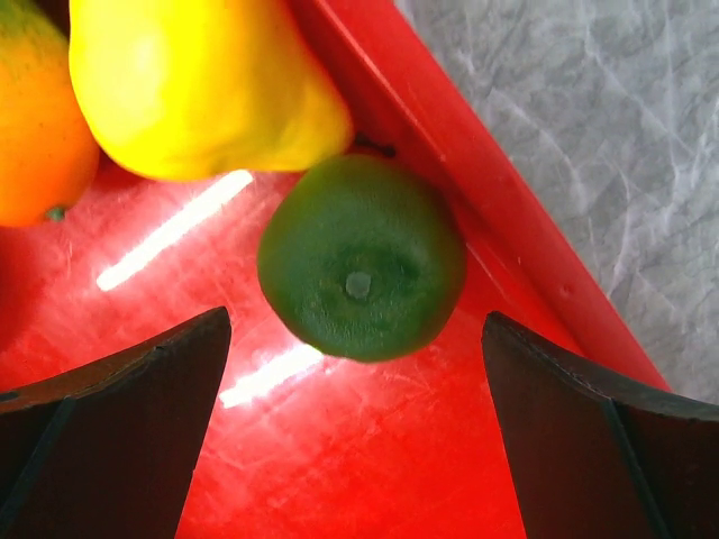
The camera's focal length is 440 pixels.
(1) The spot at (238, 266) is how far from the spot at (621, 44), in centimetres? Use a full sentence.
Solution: The distance from the spot at (621, 44) to the spot at (238, 266) is 17.9 cm.
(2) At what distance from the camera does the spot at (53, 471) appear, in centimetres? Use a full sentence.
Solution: The camera sees the spot at (53, 471) at a depth of 6.9 cm.
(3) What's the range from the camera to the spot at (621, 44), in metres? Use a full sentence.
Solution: Relative to the camera, the spot at (621, 44) sits at a depth of 0.167 m.
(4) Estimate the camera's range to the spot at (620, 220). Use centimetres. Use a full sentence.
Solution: Along the camera's viewing axis, the spot at (620, 220) is 18.7 cm out.
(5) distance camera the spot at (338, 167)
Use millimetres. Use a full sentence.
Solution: The spot at (338, 167) is at a depth of 147 mm.
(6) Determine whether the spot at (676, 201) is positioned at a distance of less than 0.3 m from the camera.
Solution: yes
